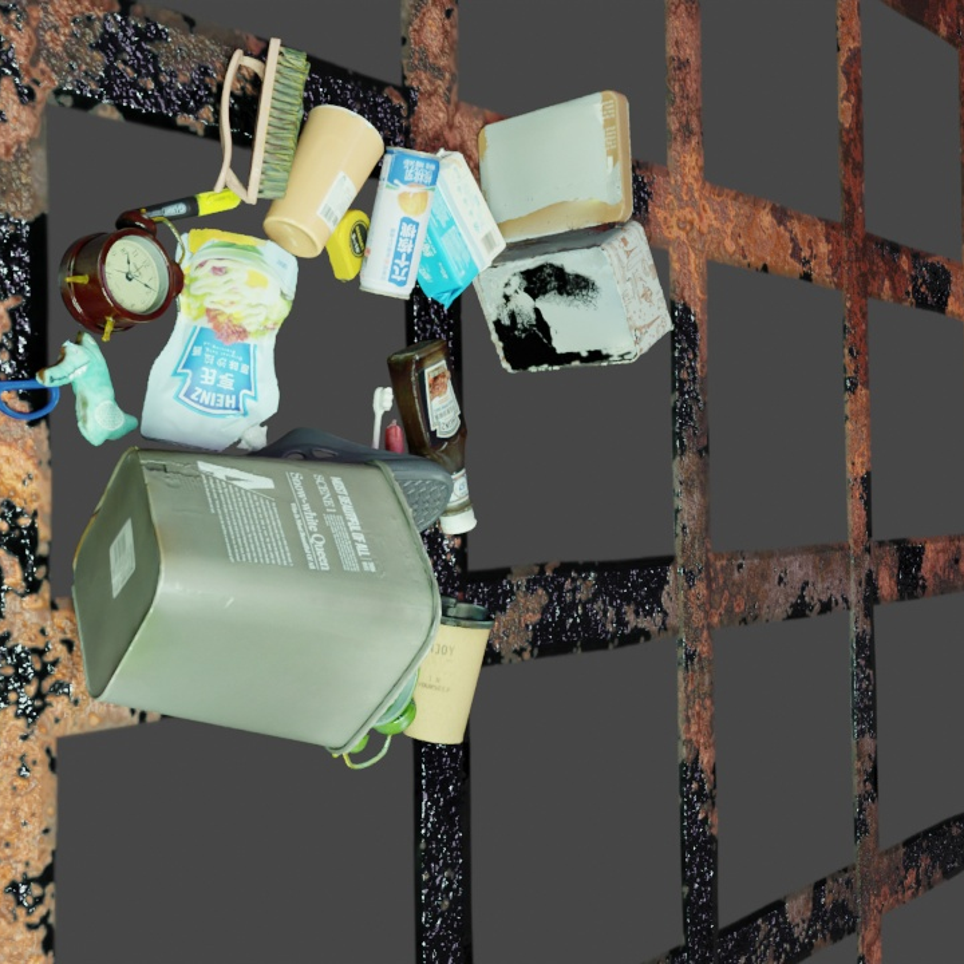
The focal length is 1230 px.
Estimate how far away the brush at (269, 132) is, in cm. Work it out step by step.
Opposite edges: (273, 38), (248, 204)
True span across the line of sight: about 14.8 cm
Span in the image = sqrt((273 - 248)^2 + (204 - 38)^2) = 168 px
Distance = focal length * true span / span in the image = 1230 * 14.8 / 168 = 108.4 cm
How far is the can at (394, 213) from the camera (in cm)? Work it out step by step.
Opposite edges: (413, 150), (384, 296)
True span across the line of sight: about 14.0 cm
Span in the image = sqrt((413 - 384)^2 + (296 - 150)^2) = 149 px
Distance = focal length * true span / span in the image = 1230 * 14.0 / 149 = 115.6 cm
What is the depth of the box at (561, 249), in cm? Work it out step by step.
Opposite edges: (575, 98), (575, 368)
True span across the line of sight: about 28.3 cm
Span in the image = 368 - 98 = 270 px
Distance = focal length * true span / span in the image = 1230 * 28.3 / 270 = 128.9 cm
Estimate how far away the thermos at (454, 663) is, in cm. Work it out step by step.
Opposite edges: (467, 602), (431, 743)
True span across the line of sight: about 14.4 cm
Span in the image = sqrt((467 - 431)^2 + (743 - 602)^2) = 146 px
Distance = focal length * true span / span in the image = 1230 * 14.4 / 146 = 121.3 cm
